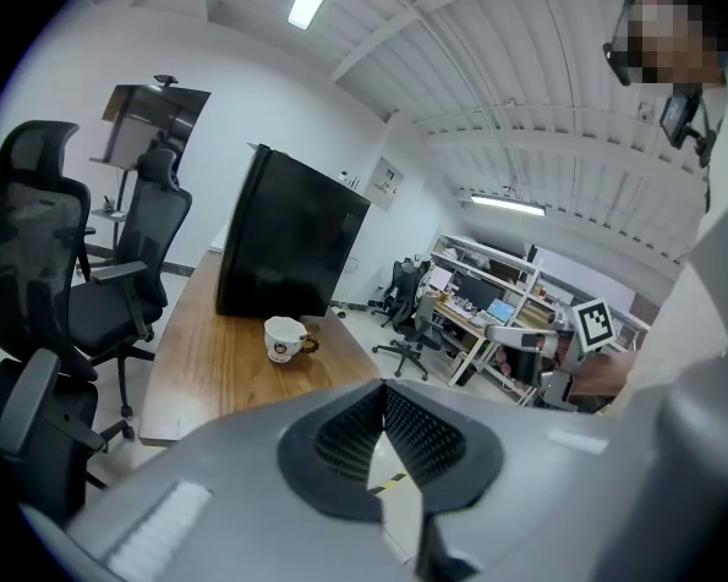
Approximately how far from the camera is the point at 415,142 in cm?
225.5

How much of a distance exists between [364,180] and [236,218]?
2.19m

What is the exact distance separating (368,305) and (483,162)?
9.712 feet

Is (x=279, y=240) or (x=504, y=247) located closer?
(x=279, y=240)

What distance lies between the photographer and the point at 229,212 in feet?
5.45

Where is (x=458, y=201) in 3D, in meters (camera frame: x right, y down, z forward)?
(2.012, -1.960, 3.479)

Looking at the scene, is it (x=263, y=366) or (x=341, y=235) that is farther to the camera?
(x=341, y=235)

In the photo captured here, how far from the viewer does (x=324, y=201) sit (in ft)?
1.69

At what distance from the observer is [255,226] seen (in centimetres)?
44.4

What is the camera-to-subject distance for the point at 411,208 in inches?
109.83

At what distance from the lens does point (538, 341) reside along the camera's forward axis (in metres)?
0.19

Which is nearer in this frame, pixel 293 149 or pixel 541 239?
pixel 293 149

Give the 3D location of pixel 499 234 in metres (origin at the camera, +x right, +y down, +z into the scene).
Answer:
(3.015, -1.287, 3.437)

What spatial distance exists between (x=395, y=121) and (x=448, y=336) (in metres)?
3.41

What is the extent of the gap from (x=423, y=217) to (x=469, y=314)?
73.34 inches

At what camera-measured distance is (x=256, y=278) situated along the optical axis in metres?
0.51

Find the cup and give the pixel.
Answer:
[282,338]

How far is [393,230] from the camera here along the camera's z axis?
2.77 metres
